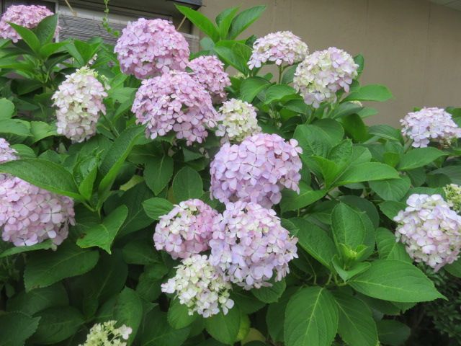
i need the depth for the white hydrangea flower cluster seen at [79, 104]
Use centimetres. ~120.0 cm
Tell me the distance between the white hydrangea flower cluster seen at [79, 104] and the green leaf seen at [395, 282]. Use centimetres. ~65.3 cm
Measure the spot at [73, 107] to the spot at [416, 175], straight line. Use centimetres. ~75.9 cm
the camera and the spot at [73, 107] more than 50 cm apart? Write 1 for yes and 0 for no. 1
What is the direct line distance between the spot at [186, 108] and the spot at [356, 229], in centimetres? ~37.3 cm
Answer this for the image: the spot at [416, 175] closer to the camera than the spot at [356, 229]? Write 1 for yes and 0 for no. 0
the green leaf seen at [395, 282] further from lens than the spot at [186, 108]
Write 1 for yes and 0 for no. 0
